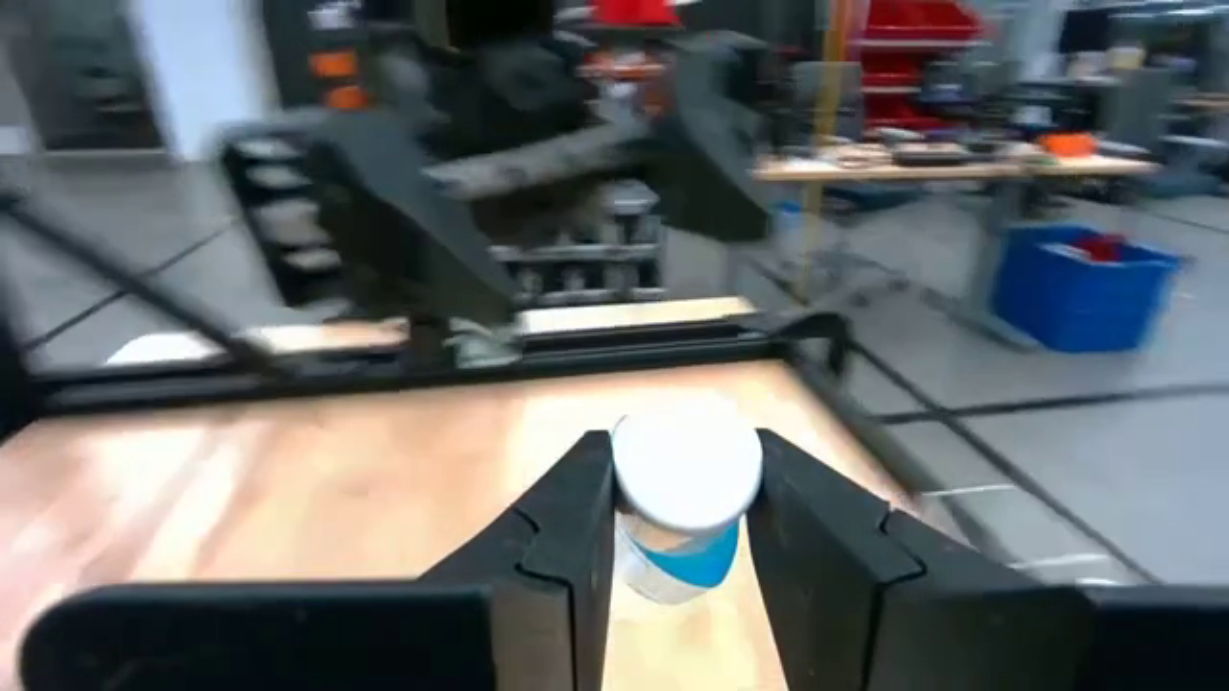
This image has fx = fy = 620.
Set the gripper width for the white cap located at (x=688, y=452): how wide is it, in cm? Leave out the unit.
2.2
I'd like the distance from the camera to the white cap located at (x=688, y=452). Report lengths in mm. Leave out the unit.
92
